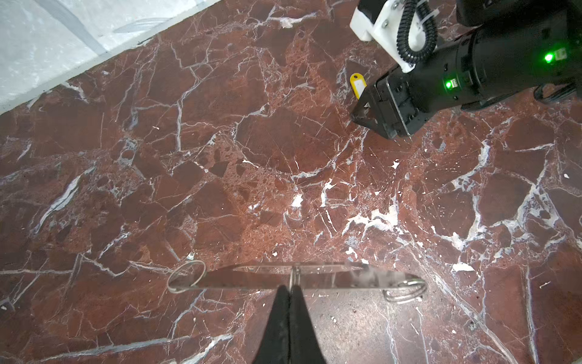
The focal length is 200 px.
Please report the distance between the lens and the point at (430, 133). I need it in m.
approximately 0.316 meters
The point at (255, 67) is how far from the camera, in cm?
approximately 34.8 centimeters
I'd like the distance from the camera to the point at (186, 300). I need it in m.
approximately 0.290 meters
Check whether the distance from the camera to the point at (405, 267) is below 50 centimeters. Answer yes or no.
yes
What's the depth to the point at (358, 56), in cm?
approximately 34.3 centimeters
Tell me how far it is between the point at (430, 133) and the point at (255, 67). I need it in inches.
approximately 11.9 inches
